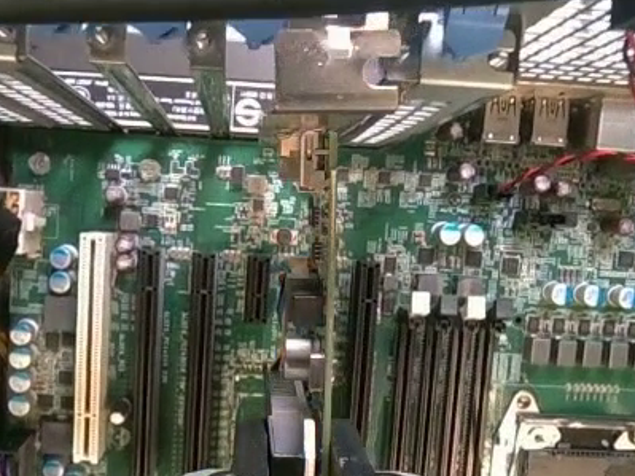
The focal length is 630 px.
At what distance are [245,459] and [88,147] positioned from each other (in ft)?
0.499

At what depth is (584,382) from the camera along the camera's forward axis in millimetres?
258

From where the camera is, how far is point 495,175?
251 millimetres

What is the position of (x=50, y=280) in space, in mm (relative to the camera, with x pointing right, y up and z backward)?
(-101, -16, -226)

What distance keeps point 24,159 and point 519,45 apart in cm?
18.0

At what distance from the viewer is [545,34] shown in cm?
16.3

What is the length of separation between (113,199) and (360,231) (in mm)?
94

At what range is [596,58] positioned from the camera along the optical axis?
0.185m

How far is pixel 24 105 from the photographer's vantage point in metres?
0.181

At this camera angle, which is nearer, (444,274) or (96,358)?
(96,358)

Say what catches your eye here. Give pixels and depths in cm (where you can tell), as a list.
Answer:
- CPU socket (583, 467): 25.7 cm
- gpu (327, 351)
- motherboard (503, 269): 25.2 cm

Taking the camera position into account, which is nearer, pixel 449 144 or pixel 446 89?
pixel 446 89

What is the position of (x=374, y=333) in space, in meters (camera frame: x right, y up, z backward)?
(0.021, -0.036, -0.239)

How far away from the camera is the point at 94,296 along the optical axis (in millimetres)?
221

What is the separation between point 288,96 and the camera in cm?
12.9

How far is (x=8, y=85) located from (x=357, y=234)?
0.138 meters

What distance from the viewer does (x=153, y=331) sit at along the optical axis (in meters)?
0.231

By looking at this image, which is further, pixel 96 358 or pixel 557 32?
pixel 96 358
